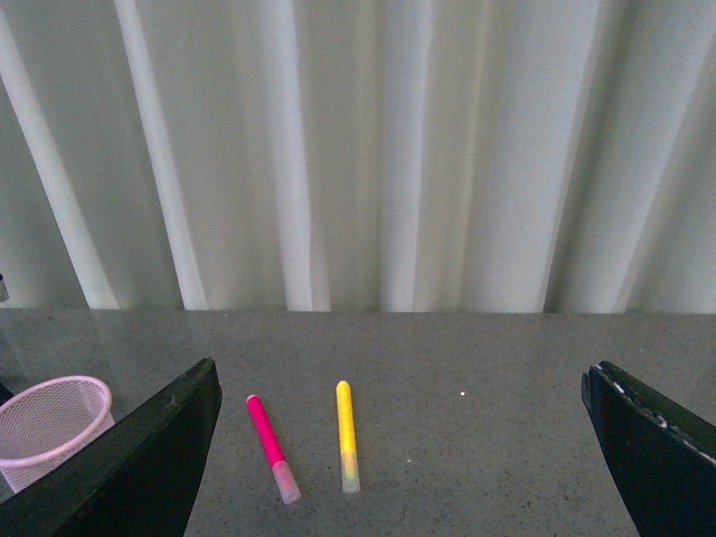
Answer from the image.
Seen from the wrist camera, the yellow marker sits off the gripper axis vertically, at 11.1 inches down.
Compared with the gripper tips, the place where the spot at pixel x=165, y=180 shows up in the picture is higher.
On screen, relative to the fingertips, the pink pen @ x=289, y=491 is lower.
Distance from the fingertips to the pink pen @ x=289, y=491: 13.3 inches.
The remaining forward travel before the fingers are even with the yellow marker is 8.7 inches.
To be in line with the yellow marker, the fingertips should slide 0.8 inches left.
